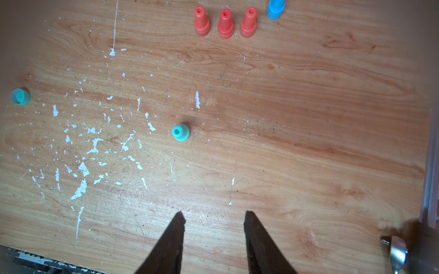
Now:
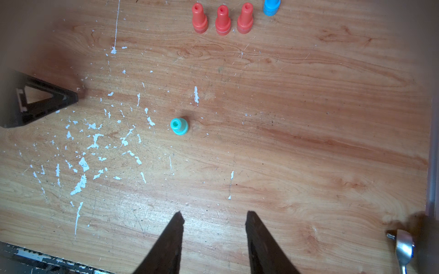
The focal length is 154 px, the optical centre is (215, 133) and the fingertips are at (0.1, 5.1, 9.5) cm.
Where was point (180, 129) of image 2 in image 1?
[181, 136]
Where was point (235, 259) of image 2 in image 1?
[235, 263]
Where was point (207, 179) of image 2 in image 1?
[207, 185]
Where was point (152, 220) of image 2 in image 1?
[153, 225]
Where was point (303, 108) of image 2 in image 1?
[304, 115]
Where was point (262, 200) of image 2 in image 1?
[262, 207]
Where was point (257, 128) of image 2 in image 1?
[259, 135]
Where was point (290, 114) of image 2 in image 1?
[292, 121]
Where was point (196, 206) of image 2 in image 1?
[197, 211]
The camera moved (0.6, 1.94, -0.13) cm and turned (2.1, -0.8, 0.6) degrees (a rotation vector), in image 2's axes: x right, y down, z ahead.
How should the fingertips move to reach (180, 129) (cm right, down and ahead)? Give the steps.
Match in image 1: (181, 136)
Lens distortion: small
Corrected for the turn = (181, 136) rotated by (-2.1, 0.8, -0.6) degrees = (183, 142)
Parallax in y = 142 - 129 = 13 px
Pixels from centre = 142 - 133 = 9 px
Depth = (focal length · move down - pixels from centre · move ahead) / parallax = (154 · 1.94 - 9 · (-0.13)) / 13 = (298.76 - (-1.17)) / 13 = 299.93 / 13 = 23.1 cm
Right of the camera = (x - centre x) · depth / focal length = (180 - 215) · 23.1 / 154 = -5.2 cm
Down from the camera = (y - centre y) · depth / focal length = (129 - 133) · 23.1 / 154 = -0.6 cm
From the fingertips = (right, down, depth) - fingertips = (-5.2, -0.6, 23.1) - (0.1, 5.1, 9.5) = (-5.3, -5.7, 13.6) cm
If I closed now, would that point be between the fingertips? no
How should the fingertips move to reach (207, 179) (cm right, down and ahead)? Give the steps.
Match in image 1: (207, 185)
Lens distortion: small
Corrected for the turn = (207, 185) rotated by (-2.1, 0.8, -0.6) degrees = (210, 191)
Parallax in y = 191 - 179 = 12 px
Pixels from centre = 191 - 133 = 58 px
Depth = (focal length · move down - pixels from centre · move ahead) / parallax = (154 · 1.94 - 58 · (-0.13)) / 12 = (298.76 - (-7.54)) / 12 = 306.3 / 12 = 25.5 cm
Right of the camera ≈ -1.3 cm
Down from the camera ≈ 7.1 cm
From the fingertips = (right, down, depth) - fingertips = (-1.3, 7.1, 25.5) - (0.1, 5.1, 9.5) = (-1.4, 2.0, 16.0) cm
If I closed now, would that point be between the fingertips? no
